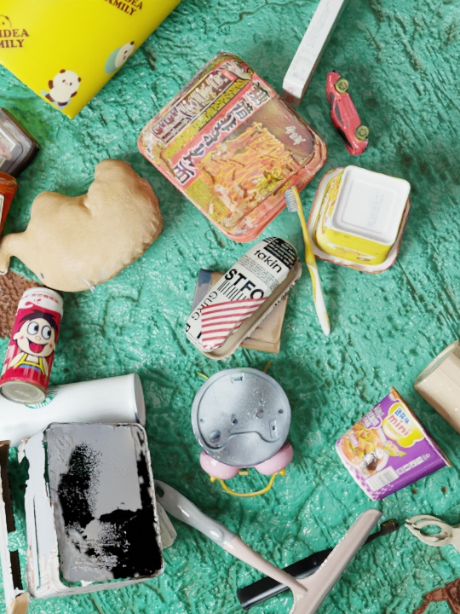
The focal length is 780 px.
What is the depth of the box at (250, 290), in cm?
92.3
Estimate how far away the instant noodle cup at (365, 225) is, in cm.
90.9
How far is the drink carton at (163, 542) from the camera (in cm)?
93.6
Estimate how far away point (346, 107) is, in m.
0.938
